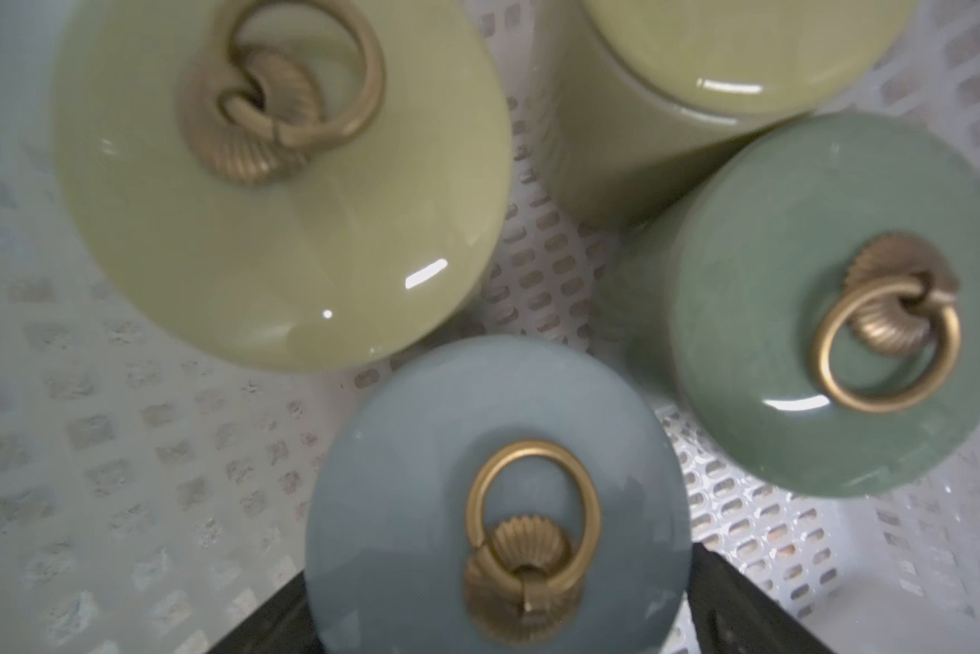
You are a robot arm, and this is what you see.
How far off is the grey-blue tea canister at pixel (500, 545) from the fingertips in each gripper direction? Report lengths in inches. Round it. Answer in a sentence.
Answer: The arm brings its fingertips to the grey-blue tea canister at pixel (500, 545) by translating the gripper 0 in left, 1 in up and 1 in back.
How far do I need to slide sideways to line up with the green canister at pixel (812, 301)? Report lengths in inches. Round it. Answer in a sentence.
Answer: To line the gripper up with the green canister at pixel (812, 301), it needs to move 2 in right.
End effector frame, image vertical: up or down toward the green canister at pixel (812, 301)? Answer in a sentence.
Answer: Pointing the TCP at the green canister at pixel (812, 301) means moving it in the image up.
Depth reading at the green canister at pixel (812, 301)? Report lengths in inches. Round it. Answer in a sentence.
Answer: The image puts the green canister at pixel (812, 301) at a depth of 3 in.
